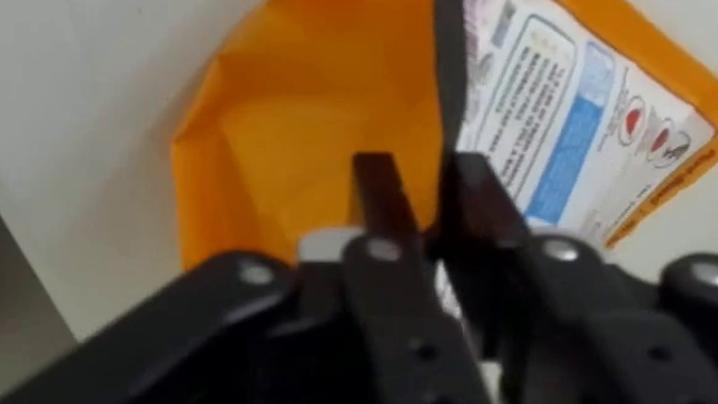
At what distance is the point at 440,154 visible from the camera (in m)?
0.17

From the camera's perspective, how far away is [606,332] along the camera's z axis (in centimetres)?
10.6

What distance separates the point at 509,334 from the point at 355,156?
45mm

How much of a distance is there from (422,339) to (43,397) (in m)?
0.04

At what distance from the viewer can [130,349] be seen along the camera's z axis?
103 millimetres

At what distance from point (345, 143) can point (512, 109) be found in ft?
0.13

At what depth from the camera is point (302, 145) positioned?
179mm

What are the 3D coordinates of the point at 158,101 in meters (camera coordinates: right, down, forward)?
(-0.047, -0.023, 0.204)

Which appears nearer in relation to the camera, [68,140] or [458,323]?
[458,323]

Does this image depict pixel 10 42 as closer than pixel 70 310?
Yes

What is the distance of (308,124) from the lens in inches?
7.11

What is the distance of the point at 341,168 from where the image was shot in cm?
17.6

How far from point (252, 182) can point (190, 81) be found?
0.131ft

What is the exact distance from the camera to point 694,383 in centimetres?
9.9

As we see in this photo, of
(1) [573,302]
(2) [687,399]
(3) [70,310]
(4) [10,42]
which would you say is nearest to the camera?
(2) [687,399]

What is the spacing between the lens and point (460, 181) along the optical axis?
0.16 metres

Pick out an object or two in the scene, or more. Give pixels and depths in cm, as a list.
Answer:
- packet [308, 124]: 18.1 cm

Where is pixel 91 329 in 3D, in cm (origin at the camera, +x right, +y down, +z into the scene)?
(-7.6, 3.6, 25.4)
